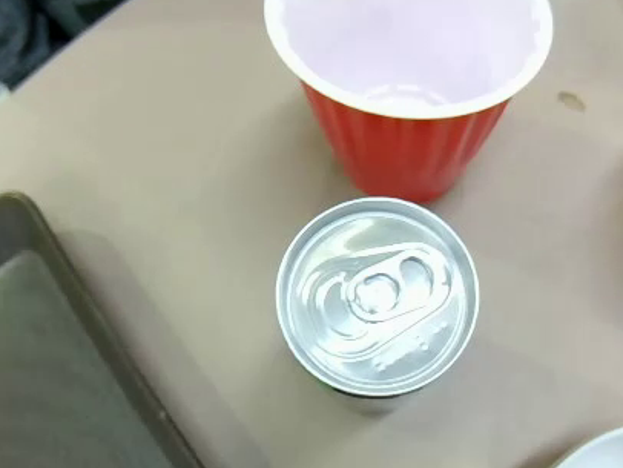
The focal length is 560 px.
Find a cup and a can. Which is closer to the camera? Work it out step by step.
Cup: at (408, 31), depth ≈ 21.4 cm
Can: at (378, 280), depth ≈ 13.3 cm
Comparison: 13.3 < 21.4
Answer: can
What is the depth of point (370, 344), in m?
0.131
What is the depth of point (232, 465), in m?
0.242
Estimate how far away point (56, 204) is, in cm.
28.9
